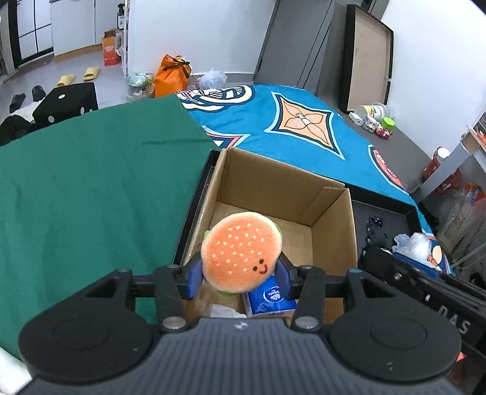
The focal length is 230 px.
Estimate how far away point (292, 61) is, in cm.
120.1
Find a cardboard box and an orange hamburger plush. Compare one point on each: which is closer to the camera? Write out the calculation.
Cardboard box: pixel (311, 209), depth ~ 28.5 cm
Orange hamburger plush: pixel (240, 251), depth ~ 12.8 cm
Comparison: 12.8 < 28.5
Answer: orange hamburger plush
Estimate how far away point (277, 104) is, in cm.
51.9
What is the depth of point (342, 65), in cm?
60.7
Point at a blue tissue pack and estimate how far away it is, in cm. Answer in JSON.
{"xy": [265, 300], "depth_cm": 20.9}
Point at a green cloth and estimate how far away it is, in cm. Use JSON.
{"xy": [97, 190], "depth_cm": 29.5}
